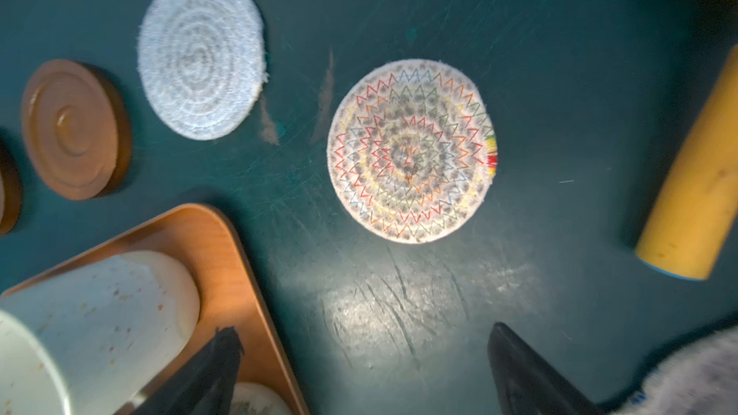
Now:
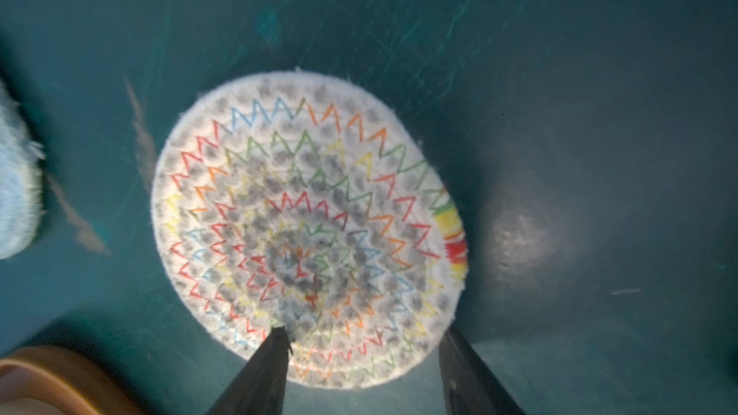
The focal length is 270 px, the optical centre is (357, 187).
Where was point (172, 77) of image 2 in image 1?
[356, 50]
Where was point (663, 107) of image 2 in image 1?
[578, 88]
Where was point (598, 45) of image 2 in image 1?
[551, 60]
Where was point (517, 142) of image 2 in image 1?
[516, 98]
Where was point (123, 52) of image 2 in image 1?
[335, 36]
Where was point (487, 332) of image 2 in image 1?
[496, 206]
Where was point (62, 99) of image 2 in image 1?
[290, 54]
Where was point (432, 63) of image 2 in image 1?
[482, 59]
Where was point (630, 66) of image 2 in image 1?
[564, 70]
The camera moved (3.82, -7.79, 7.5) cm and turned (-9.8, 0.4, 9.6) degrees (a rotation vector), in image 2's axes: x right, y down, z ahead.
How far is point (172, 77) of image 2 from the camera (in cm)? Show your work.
Match in image 1: (356, 50)
Lens distortion: small, but non-square pixels can throw off triangulation
Depth ≈ 8.1 cm
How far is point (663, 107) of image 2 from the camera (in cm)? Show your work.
Match in image 1: (578, 88)
Lens distortion: small
With the camera's turn undone = (578, 88) rotated by (9.8, -0.4, -9.6) degrees = (571, -8)
Parallax in y = -8 − 107 = -115 px
Pixels from centre = -8 − 187 = -195 px
Depth = (focal length × move down − pixels from centre × move ahead) ÷ parallax = (270 × (-7.79) − (-195) × 7.5) ÷ (-115) = (-2103.3 − (-1462.5)) ÷ (-115) = -640.8 ÷ (-115) = 5.6 cm
